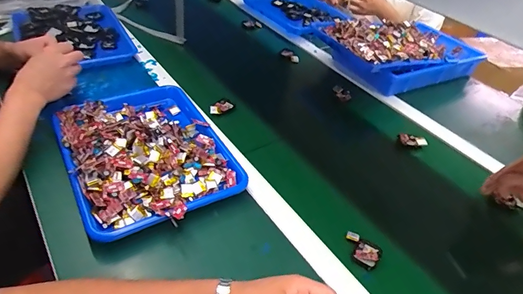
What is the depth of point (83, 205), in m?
0.623
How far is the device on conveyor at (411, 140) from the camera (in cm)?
77.8
